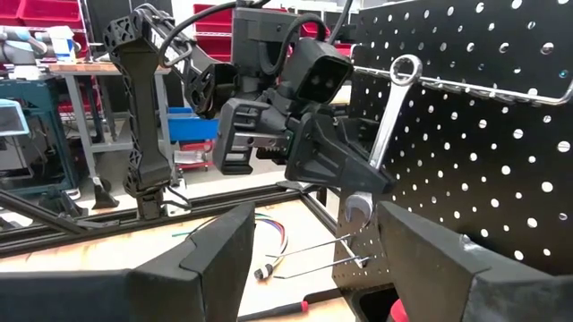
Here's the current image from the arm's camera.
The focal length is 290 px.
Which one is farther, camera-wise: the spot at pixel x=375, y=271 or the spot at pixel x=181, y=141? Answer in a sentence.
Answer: That would be the spot at pixel x=181, y=141.
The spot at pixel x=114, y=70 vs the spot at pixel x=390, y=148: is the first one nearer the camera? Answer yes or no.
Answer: no
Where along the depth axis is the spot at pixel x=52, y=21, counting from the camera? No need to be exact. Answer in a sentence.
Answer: It's 10 feet away.
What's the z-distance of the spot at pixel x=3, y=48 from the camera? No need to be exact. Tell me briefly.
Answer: 6 feet, roughly.
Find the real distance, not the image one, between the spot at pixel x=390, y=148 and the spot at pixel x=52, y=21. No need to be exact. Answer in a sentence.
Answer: It comes to 14 feet.
